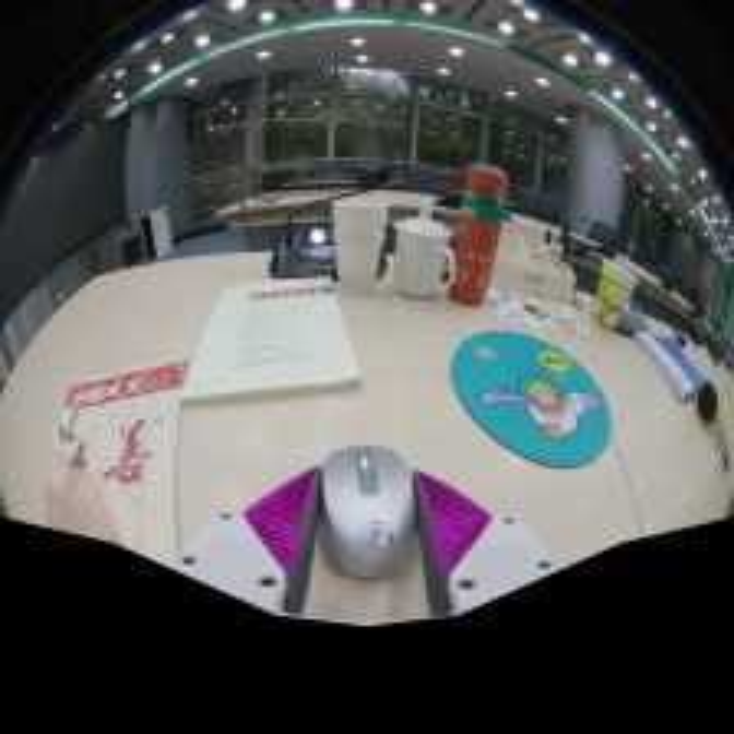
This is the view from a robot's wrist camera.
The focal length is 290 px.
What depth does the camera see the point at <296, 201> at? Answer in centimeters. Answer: 144.8 centimeters
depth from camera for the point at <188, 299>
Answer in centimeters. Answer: 41.9 centimeters
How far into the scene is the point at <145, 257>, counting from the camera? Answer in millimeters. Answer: 2896 millimeters
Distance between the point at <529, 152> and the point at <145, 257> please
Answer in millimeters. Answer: 6817 millimeters
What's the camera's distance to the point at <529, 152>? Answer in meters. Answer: 3.600 meters
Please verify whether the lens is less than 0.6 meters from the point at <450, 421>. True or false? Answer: true
